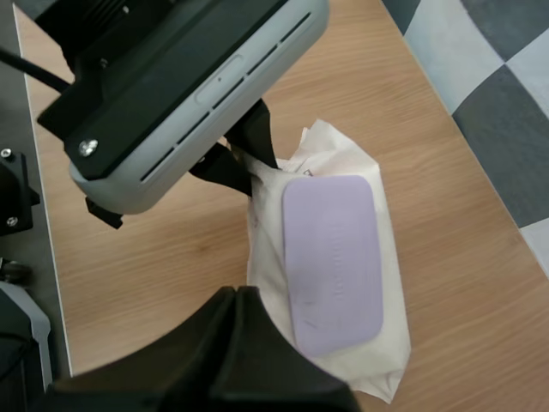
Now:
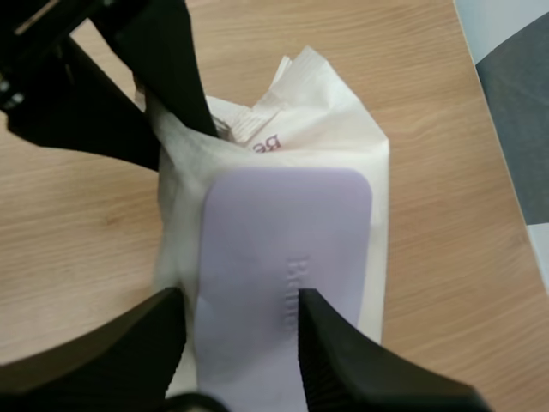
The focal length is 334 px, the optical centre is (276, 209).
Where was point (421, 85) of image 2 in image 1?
[411, 134]
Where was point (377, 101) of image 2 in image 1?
[379, 149]
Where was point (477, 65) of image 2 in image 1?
[453, 115]
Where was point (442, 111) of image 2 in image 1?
[431, 150]
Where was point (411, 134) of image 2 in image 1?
[410, 170]
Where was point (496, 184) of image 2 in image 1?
[486, 200]
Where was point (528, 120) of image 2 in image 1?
[499, 149]
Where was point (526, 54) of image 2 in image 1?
[484, 103]
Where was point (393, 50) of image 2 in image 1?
[385, 112]
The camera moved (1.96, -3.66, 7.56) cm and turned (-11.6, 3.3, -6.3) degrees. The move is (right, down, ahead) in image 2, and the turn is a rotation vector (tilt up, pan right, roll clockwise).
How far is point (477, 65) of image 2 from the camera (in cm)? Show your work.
In image 1: (453, 115)
Lens distortion: small
With the camera's turn undone = (453, 115) rotated by (11.6, -3.3, 6.3) degrees = (454, 62)
Disparity in x = 454 - 477 = -23 px
Pixels from centre = 454 - 276 = 178 px
Depth = (focal length * move right - pixels from centre * move ahead) / disparity = (334 * 1.96 - 178 * 7.56) / (-23) = (654.64 - 1345.68) / (-23) = -691.04 / (-23) = 30.0 cm
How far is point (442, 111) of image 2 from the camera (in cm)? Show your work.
In image 1: (431, 150)
Lens distortion: small
With the camera's turn undone = (431, 150) rotated by (11.6, -3.3, 6.3) degrees = (425, 97)
Disparity in x = 425 - 442 = -17 px
Pixels from centre = 425 - 276 = 149 px
Depth = (focal length * move right - pixels from centre * move ahead) / disparity = (334 * 1.96 - 149 * 7.56) / (-17) = (654.64 - 1126.44) / (-17) = -471.8 / (-17) = 27.8 cm
